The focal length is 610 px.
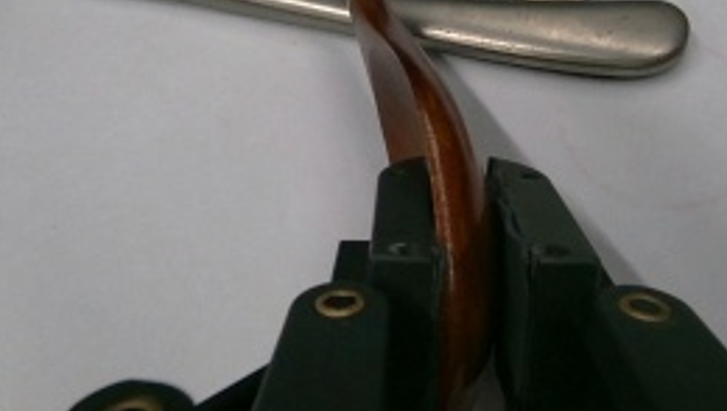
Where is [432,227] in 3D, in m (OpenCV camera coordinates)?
(0.009, 0.003, 0.079)

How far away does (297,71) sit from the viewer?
0.455ft

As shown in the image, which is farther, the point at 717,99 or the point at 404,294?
the point at 717,99

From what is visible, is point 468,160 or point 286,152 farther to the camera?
point 286,152

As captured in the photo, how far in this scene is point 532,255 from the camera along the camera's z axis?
6.9cm

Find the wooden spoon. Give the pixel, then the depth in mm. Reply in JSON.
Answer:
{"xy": [406, 90], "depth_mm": 94}

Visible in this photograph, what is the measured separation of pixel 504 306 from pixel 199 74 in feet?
0.322

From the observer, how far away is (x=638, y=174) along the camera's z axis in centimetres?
11.2

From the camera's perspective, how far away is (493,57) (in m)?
0.127

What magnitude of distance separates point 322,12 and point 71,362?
90 mm

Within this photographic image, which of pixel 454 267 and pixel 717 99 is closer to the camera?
pixel 454 267

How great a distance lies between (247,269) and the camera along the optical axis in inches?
4.82

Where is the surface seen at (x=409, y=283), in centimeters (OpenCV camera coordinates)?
(0.5, 0.9, 7.1)

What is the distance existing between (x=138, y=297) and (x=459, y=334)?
76mm

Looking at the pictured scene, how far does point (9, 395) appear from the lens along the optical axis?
0.123m

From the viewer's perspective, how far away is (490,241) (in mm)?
82

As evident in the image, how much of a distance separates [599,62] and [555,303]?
0.230ft

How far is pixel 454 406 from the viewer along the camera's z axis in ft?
0.251
